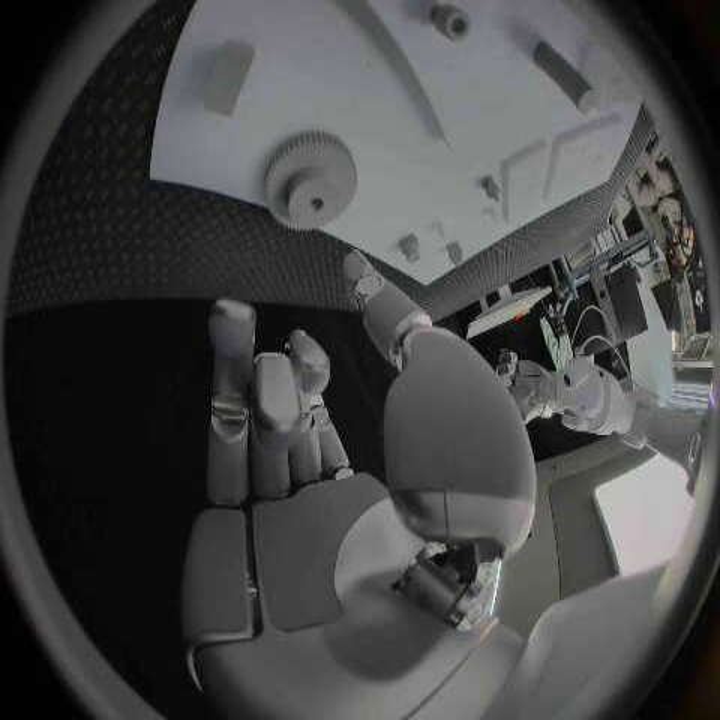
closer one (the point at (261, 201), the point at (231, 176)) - the point at (231, 176)
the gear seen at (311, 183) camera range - 10 centimetres
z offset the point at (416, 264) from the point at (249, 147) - 20 centimetres
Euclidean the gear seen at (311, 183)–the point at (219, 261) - 11 centimetres
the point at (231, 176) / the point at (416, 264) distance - 25 centimetres
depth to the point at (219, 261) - 15 centimetres
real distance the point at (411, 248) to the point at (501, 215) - 14 centimetres
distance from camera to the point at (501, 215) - 20 centimetres
